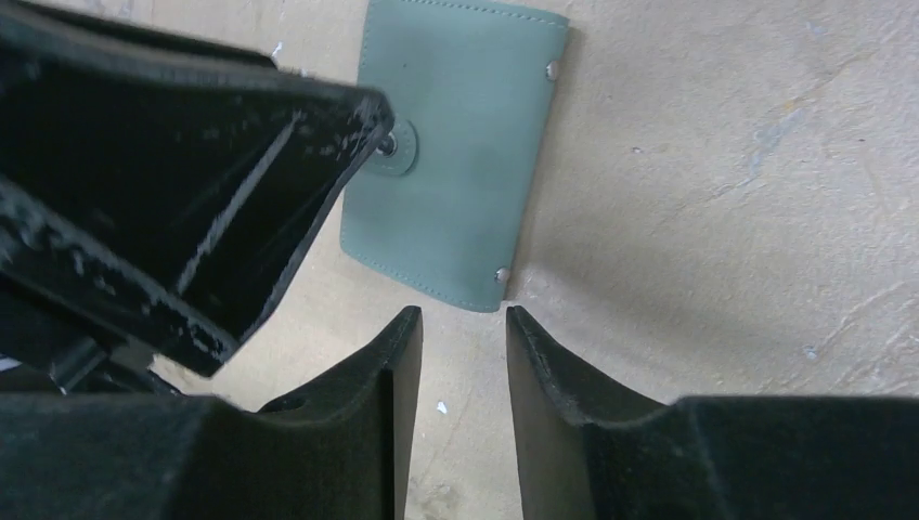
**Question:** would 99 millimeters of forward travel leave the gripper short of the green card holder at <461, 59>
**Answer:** No.

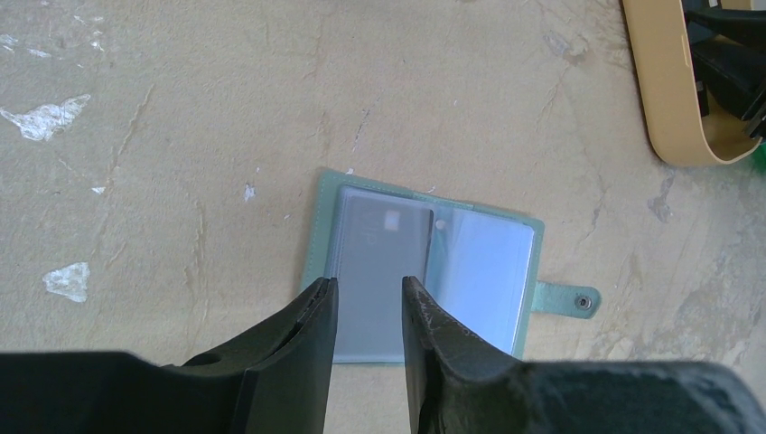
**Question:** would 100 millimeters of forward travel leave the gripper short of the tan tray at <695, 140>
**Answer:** Yes.

